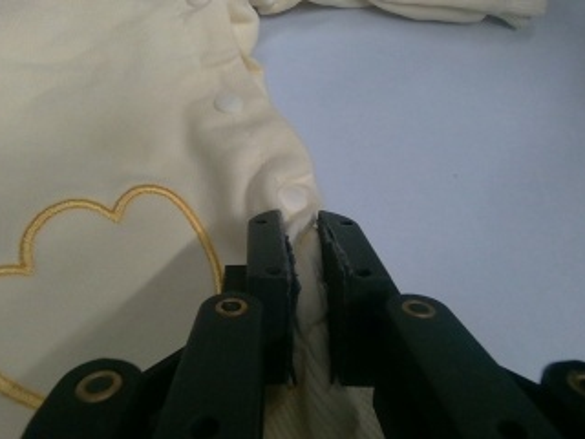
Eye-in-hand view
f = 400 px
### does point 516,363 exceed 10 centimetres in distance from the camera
yep

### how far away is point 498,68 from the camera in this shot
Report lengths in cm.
21.4 centimetres

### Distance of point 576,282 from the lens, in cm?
17.6 centimetres

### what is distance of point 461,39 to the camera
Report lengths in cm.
21.1 centimetres

